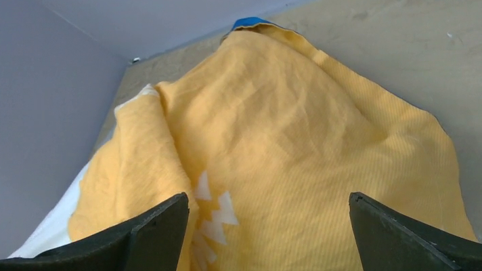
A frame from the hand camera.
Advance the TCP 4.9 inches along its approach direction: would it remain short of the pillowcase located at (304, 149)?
No.
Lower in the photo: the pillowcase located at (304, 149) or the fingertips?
The fingertips.
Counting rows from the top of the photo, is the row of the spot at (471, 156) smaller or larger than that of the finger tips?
Smaller.
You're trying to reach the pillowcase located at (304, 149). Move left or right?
Right.
